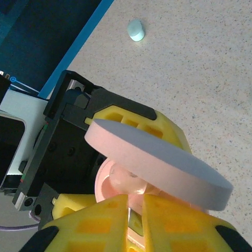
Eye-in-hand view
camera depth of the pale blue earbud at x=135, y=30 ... 52.3 cm
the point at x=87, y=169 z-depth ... 16.0 cm
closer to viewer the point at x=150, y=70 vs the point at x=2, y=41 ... the point at x=150, y=70
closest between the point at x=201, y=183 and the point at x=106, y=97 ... the point at x=201, y=183
